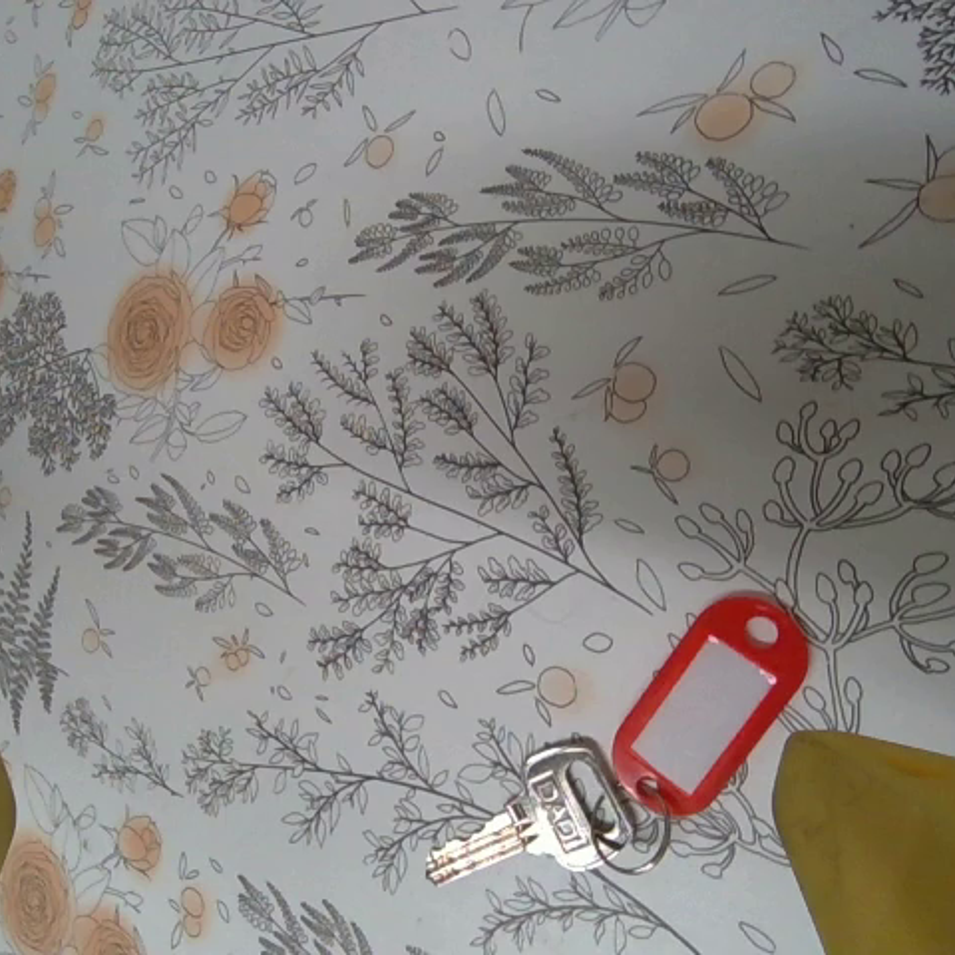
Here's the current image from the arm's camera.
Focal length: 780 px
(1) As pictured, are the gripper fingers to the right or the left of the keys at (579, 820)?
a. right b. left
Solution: b.
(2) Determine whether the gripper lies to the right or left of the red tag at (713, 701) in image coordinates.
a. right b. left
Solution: b.
